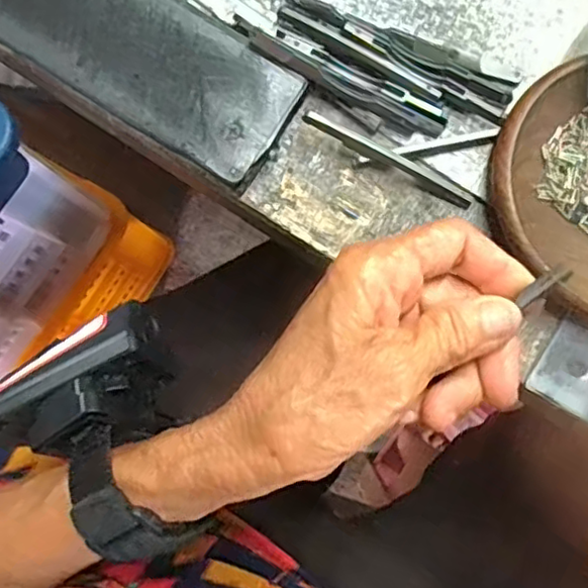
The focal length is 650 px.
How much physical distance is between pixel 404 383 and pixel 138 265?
2.060 ft

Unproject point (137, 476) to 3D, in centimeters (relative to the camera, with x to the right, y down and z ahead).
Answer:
(-5.3, 6.2, 22.6)

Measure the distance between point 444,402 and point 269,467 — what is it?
2.67 inches

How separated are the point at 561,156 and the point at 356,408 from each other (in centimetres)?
14.0

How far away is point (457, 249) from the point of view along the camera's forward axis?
230mm

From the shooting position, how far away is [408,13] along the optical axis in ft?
0.931

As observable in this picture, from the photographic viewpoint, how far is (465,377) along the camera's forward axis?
0.800 ft

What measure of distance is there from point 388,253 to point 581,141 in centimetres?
11.0

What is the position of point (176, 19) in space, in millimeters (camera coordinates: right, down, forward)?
(-51, -118, 269)

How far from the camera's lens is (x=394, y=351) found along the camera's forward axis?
21.0cm

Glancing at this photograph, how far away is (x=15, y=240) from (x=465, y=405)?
0.379 m

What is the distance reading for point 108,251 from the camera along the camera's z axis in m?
0.658

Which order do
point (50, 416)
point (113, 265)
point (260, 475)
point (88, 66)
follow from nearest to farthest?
point (260, 475) < point (50, 416) < point (88, 66) < point (113, 265)

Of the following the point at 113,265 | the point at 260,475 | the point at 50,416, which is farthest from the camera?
the point at 113,265

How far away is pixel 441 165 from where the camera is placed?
276 millimetres

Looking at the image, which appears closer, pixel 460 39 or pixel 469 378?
pixel 469 378

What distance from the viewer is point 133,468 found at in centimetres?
22.9

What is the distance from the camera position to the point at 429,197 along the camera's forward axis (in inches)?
10.94

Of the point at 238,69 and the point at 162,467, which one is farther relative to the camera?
the point at 238,69

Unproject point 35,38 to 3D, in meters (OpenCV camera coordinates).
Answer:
(-0.111, -0.109, 0.266)

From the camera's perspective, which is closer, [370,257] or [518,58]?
[370,257]

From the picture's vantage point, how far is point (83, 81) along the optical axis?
26.5cm

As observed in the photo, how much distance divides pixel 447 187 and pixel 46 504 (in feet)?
0.655
